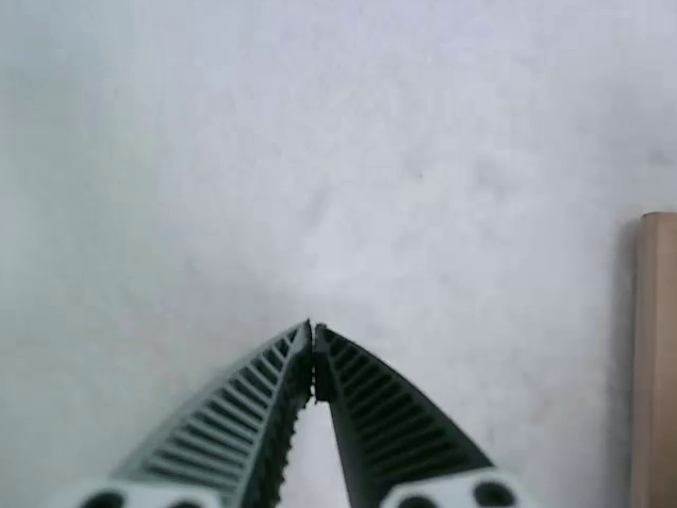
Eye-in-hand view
Operator: What depth would a depth sensor at the camera report for the point at 622,249? (in cm) Leave out the unit.
Robot: 13.8
Operator: Compared with the point at 254,374, is the point at 331,288 closer to the camera? Reply YES or NO.
Robot: NO.
Operator: Is the camera closer to the point at 109,255 than to the point at 342,403? Reply YES or NO.
Robot: NO.
